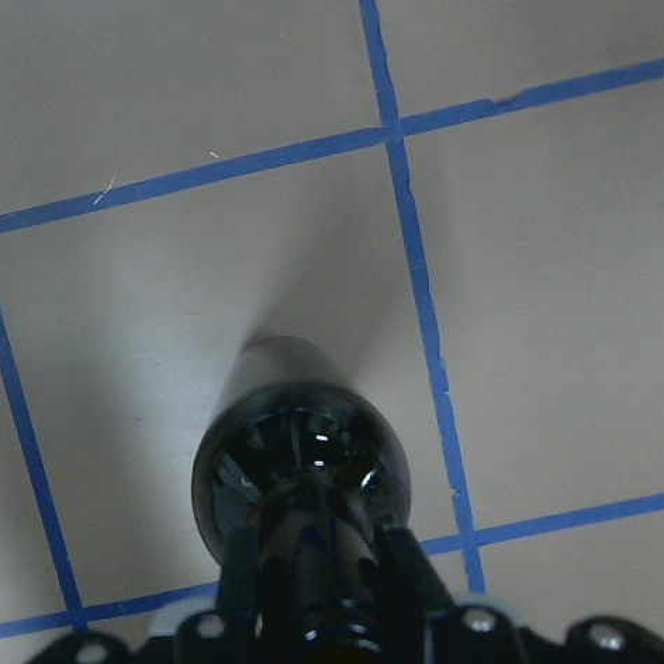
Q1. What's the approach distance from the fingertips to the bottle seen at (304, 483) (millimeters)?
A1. ~37 millimeters.

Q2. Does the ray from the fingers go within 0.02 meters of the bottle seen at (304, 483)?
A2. Yes.

